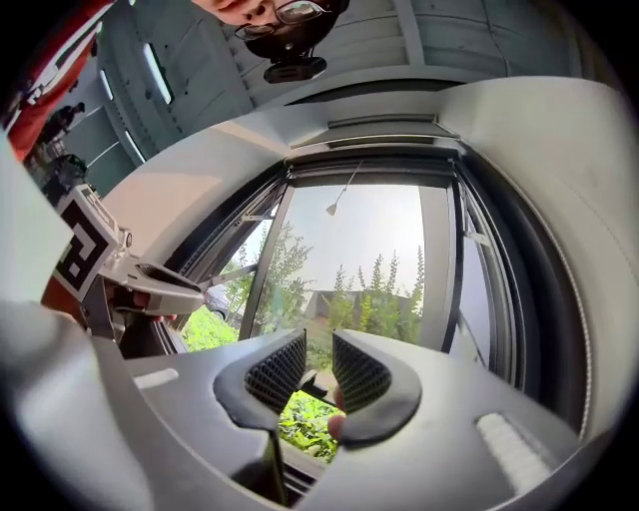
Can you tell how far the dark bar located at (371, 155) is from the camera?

Seen from the camera, the dark bar located at (371, 155) lies at a depth of 46.3cm.

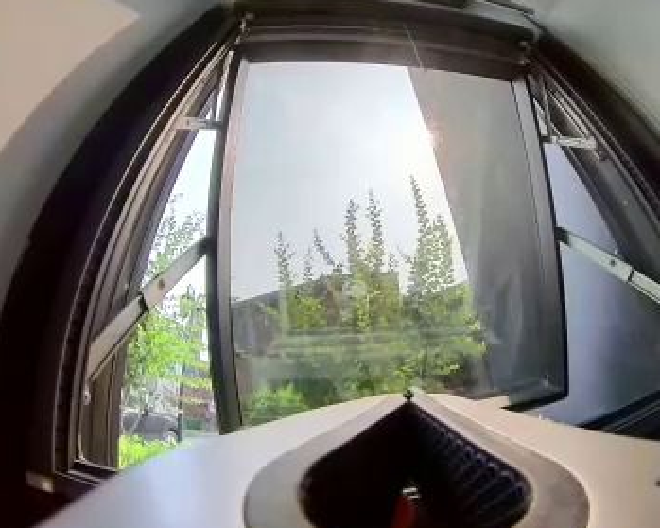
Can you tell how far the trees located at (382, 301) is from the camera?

Seen from the camera, the trees located at (382, 301) lies at a depth of 51.4cm.

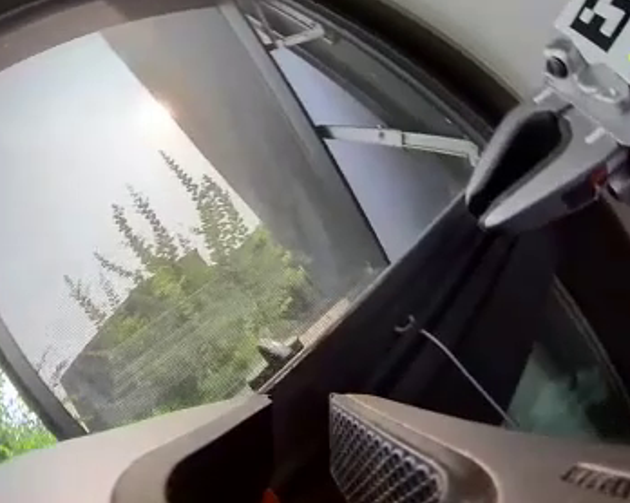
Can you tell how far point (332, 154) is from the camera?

Seen from the camera, point (332, 154) lies at a depth of 56.2cm.

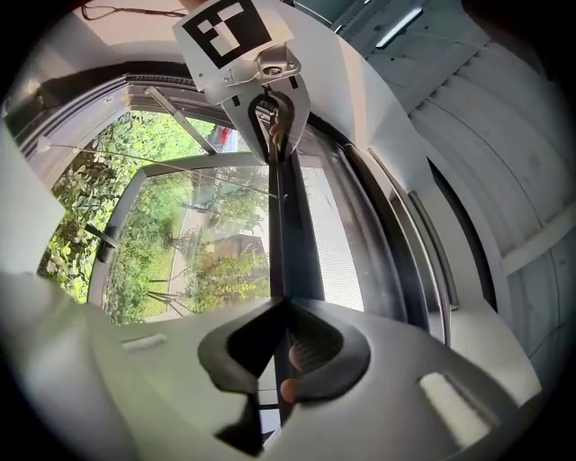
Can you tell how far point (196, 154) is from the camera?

Seen from the camera, point (196, 154) lies at a depth of 40.7cm.

